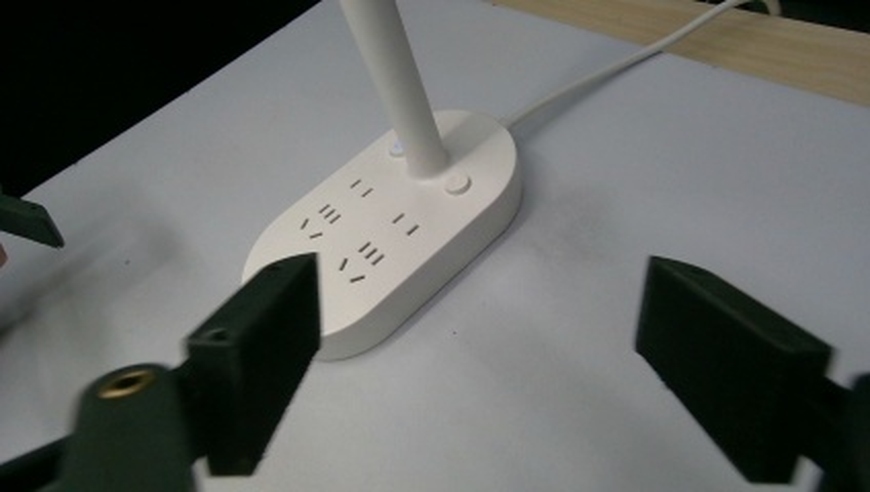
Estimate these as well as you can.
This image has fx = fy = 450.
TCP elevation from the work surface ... 0.115 m
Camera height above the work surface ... 0.209 m
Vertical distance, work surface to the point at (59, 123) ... 0.017 m
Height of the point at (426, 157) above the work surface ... 0.045 m
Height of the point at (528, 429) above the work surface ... 0.000 m
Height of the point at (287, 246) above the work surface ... 0.030 m
